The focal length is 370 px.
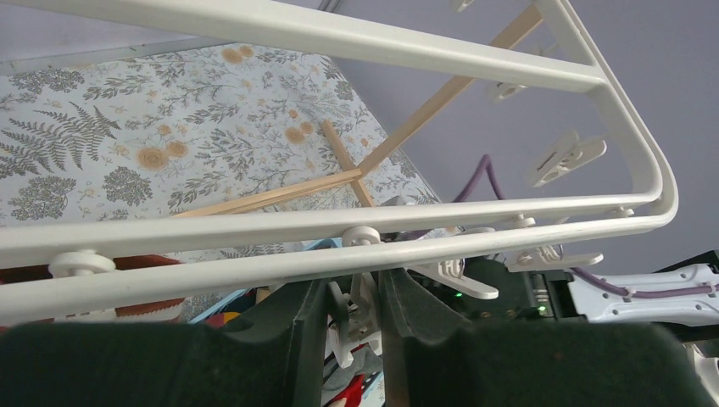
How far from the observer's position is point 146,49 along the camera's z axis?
2.029 ft

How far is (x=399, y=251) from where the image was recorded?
11.3 centimetres

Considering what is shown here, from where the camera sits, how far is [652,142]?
20.2cm

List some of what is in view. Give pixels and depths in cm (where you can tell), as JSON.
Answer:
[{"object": "clip", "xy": [364, 315], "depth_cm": 12.9}, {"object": "hanger", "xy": [254, 229]}]

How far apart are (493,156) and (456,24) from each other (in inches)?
11.19

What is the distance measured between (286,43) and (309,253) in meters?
0.083

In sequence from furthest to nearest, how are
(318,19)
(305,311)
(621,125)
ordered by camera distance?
(621,125), (318,19), (305,311)

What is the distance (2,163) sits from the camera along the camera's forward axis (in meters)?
0.443

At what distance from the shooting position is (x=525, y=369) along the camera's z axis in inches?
1.25

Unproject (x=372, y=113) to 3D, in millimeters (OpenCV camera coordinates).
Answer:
(28, -232, 900)

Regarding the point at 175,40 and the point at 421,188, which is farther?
the point at 421,188

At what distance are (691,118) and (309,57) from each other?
2.407 feet

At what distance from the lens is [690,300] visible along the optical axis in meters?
0.389

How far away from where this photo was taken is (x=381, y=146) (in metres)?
0.665

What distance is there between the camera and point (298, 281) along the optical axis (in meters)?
0.103

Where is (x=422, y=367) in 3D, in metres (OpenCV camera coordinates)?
(0.009, 0.024, 0.053)

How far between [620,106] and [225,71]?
2.183 ft

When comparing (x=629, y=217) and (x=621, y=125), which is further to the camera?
(x=621, y=125)
